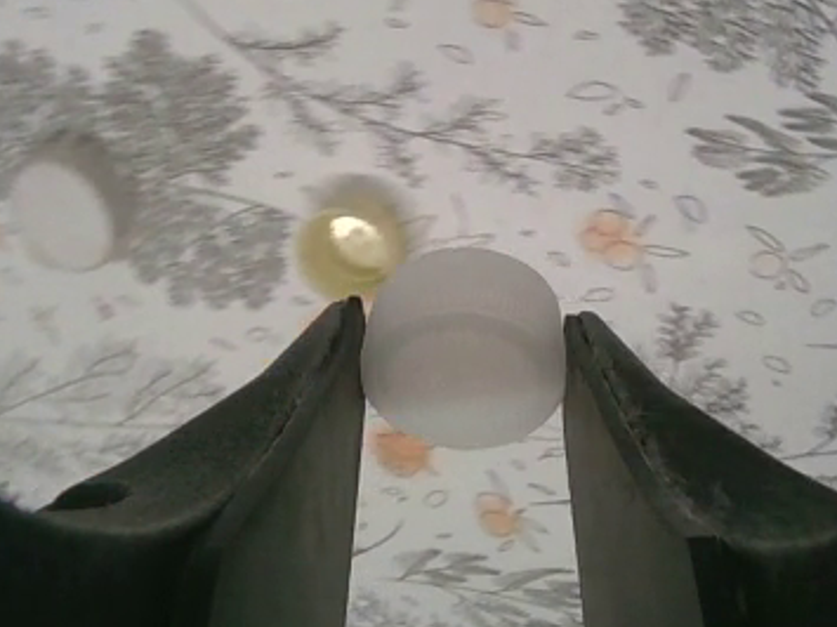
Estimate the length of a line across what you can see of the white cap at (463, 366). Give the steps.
Physical size ≈ 3.1 cm
Edges: (463, 248), (463, 449)
Apparent size = 449 - 248 = 201 px
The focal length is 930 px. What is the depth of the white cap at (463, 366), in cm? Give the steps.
Depth = focal length * physical size / apparent size = 930 * 3.1 / 201 = 14.3 cm
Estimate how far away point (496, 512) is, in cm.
29.6
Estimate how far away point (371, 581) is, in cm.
32.8
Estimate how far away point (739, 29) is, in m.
0.214
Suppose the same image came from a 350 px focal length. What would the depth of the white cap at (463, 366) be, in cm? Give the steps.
Depth = focal length * physical size / apparent size = 350 * 3.1 / 201 = 5.4 cm
